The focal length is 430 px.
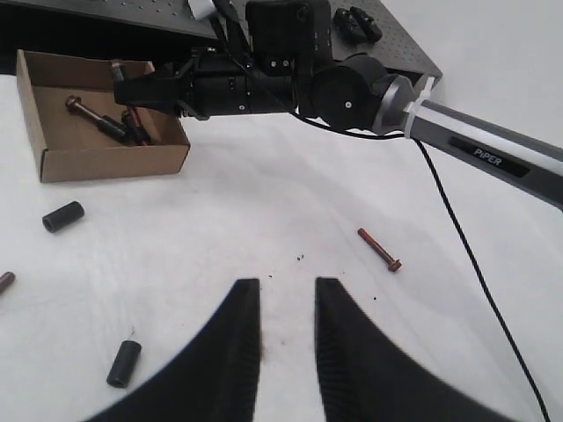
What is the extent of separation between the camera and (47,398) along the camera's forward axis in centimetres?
32.8

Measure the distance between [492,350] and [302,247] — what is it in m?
0.28

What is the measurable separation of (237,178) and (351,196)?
0.18 meters

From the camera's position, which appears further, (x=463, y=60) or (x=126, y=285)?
(x=463, y=60)

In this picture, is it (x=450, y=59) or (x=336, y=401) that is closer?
(x=336, y=401)

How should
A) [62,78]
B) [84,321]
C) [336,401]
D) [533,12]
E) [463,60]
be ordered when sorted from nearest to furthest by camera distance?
[336,401], [84,321], [62,78], [533,12], [463,60]

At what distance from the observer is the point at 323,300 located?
3.97 inches

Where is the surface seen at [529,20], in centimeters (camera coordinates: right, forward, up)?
(46.2, 82.1, 32.2)

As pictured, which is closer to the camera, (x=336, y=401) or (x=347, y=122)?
(x=336, y=401)

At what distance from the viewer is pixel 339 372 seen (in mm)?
82

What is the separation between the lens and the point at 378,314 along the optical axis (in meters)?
0.52

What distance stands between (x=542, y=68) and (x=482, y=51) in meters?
0.13

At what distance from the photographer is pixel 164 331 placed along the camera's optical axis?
39.7cm

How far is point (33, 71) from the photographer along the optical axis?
49.1 cm

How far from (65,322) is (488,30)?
0.90 m

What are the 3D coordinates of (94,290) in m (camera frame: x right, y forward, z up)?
(-0.168, 0.394, -0.088)

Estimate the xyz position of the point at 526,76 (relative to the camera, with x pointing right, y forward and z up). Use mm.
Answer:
(464, 833, 221)

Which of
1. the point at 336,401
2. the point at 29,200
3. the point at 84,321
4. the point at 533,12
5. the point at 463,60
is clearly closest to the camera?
the point at 336,401

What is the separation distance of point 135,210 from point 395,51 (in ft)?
2.29

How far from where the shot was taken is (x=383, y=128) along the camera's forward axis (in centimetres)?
40.5

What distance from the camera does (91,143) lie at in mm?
491

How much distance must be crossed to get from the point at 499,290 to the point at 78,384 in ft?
1.88

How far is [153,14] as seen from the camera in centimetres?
61.5
